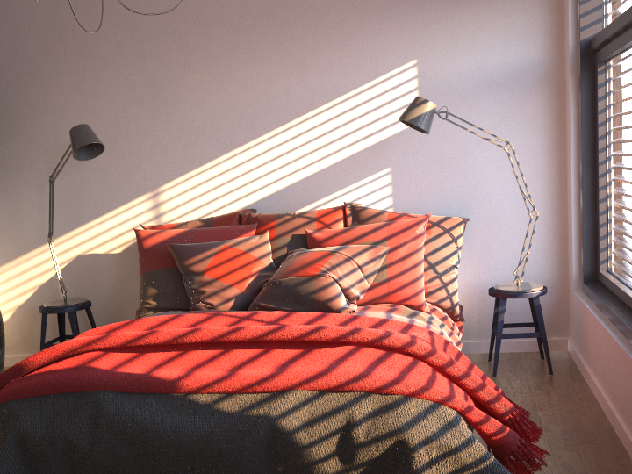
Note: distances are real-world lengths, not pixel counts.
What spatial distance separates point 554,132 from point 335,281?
5.78 feet

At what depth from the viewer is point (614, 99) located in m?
4.19

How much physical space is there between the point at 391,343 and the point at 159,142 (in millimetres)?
2750

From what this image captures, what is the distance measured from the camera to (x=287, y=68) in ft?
16.4

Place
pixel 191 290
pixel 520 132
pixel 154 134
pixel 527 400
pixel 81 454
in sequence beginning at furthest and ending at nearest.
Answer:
pixel 154 134 → pixel 520 132 → pixel 191 290 → pixel 527 400 → pixel 81 454

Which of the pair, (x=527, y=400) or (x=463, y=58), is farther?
(x=463, y=58)

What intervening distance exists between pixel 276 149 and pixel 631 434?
2834 millimetres

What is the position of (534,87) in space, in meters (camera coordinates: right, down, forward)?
(1.32, -0.90, 4.77)

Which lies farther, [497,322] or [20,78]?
[20,78]

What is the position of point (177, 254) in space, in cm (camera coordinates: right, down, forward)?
(-79, 10, 446)

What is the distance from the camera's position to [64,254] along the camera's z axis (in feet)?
17.7

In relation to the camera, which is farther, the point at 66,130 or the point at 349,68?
the point at 66,130

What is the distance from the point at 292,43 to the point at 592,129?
1.90 m

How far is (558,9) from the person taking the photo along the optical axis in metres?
4.70

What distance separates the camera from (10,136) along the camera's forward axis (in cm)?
538

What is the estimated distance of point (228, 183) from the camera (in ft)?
16.9

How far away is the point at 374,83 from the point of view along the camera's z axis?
4927 mm

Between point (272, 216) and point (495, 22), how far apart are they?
1778 mm

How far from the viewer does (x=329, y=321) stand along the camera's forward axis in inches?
134

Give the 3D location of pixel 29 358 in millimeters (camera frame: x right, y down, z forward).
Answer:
(-1226, 520, 3306)

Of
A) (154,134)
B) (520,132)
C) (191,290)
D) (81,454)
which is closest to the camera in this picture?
(81,454)

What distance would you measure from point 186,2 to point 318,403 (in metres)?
3.17

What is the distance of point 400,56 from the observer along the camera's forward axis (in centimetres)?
488
